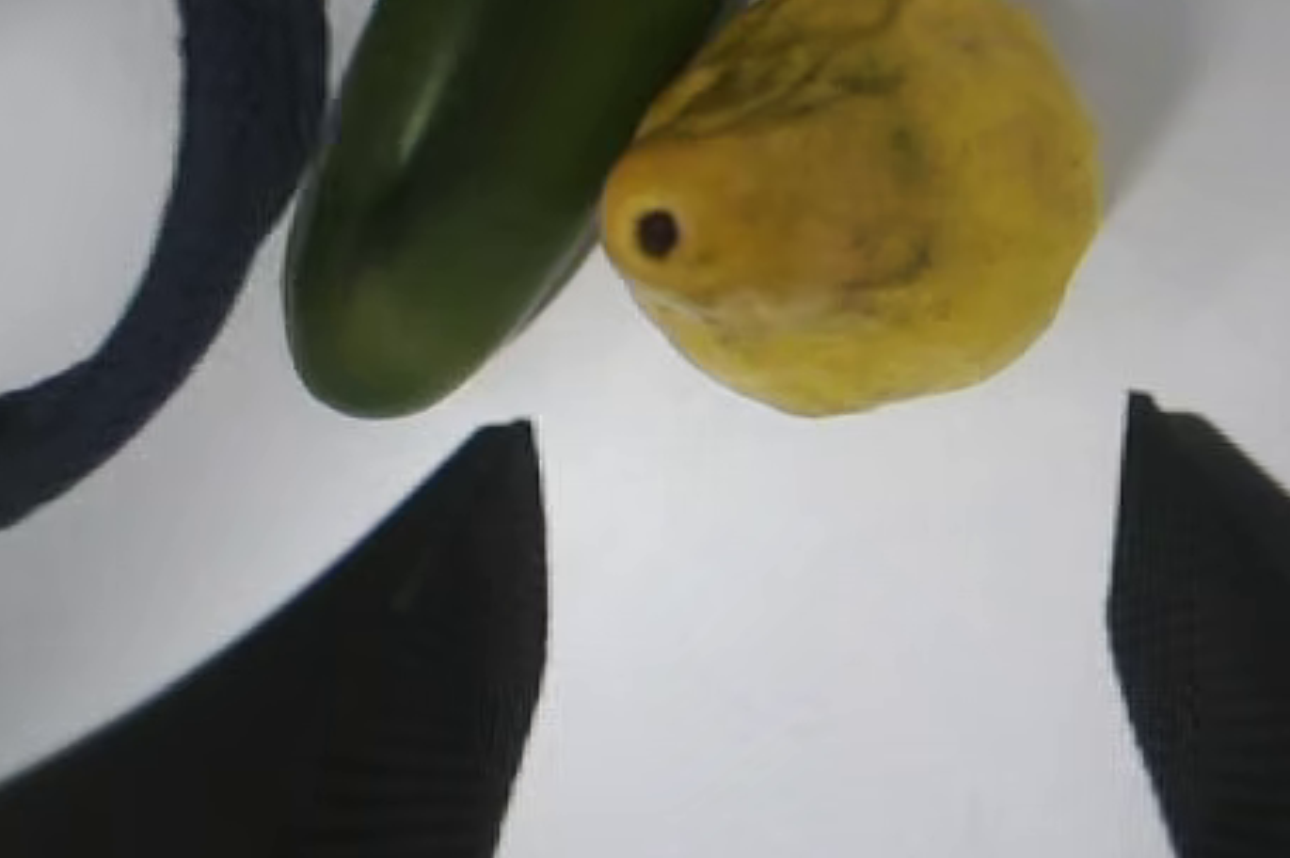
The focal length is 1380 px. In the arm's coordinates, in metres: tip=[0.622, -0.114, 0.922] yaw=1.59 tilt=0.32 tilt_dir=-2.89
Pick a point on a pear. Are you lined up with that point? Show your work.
Pear: at (870, 179)
Spot straight below the gripper: (859, 361)
Gap right in the image ≈ 0.001 m
Gap up in the image ≈ 0.026 m
Image right, in the arm's axes = (cos(yaw), sin(yaw)) = (cos(1.59), sin(1.59)) = (-0.019, 1.000)
Image up, in the arm's axes = (-sin(yaw), cos(yaw)) = (-1.000, -0.019)
Move = gap right * image right + gap up * image up = 0.001 * (-0.019, 1.000) + 0.026 * (-1.000, -0.019) = (-0.026, 0.001) m
Goal = tip + move = (0.622, -0.114) + (-0.026, 0.001) = (0.596, -0.113) m
Length of the move = sqrt((-0.026)^2 + 0.001^2) = 0.026 m
Lined up (within 0.02 m)? 0.026 >= 0.02, so no
